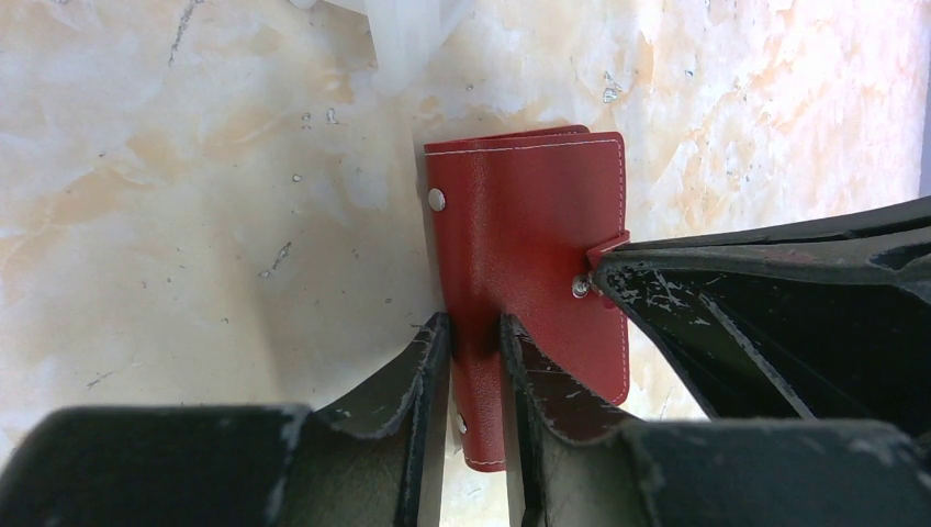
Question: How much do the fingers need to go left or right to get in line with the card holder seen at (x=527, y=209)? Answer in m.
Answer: Right by 0.017 m

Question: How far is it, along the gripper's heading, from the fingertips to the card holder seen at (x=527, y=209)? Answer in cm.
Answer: 2.5 cm

